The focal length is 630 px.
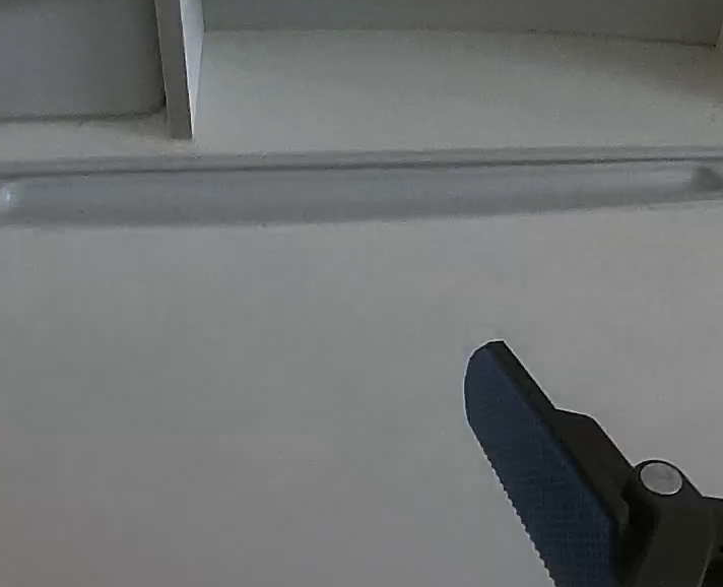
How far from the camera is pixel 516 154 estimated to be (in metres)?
0.334

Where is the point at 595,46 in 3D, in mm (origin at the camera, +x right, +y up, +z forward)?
(198, 185, 451)

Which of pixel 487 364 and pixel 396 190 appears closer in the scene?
pixel 487 364

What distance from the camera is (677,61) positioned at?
0.455 m

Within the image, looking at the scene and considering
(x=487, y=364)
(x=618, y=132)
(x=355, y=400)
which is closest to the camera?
(x=487, y=364)

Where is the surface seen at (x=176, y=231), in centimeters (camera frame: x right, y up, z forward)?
(-8.3, 2.8, 27.1)

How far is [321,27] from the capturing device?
42.2 cm

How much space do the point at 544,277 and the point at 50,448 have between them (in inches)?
8.46

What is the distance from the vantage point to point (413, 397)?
230 mm

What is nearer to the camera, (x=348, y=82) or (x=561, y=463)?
(x=561, y=463)

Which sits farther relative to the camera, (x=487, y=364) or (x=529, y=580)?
(x=529, y=580)

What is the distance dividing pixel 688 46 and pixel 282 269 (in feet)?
1.483

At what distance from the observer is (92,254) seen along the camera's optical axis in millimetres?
256

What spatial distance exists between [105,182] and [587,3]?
1.287ft

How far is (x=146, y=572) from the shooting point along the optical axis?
0.174 m

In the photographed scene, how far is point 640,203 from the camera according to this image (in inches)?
12.71

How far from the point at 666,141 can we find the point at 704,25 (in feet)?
0.683

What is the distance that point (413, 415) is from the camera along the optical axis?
22.5cm

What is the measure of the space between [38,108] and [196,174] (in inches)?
4.15

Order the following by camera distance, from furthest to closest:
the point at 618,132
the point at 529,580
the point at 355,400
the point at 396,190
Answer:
the point at 618,132 > the point at 396,190 > the point at 355,400 > the point at 529,580

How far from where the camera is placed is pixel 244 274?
260 mm

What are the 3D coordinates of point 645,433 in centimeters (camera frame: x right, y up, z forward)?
(11.5, -5.8, 22.7)

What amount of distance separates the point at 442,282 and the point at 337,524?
11.5 centimetres
